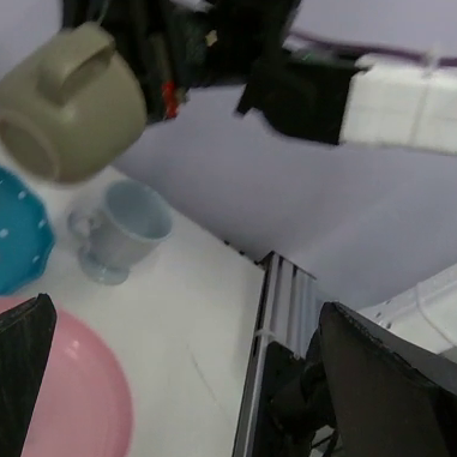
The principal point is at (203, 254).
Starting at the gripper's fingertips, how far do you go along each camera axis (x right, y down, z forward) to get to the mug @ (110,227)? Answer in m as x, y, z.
(-0.087, -0.045, 0.323)
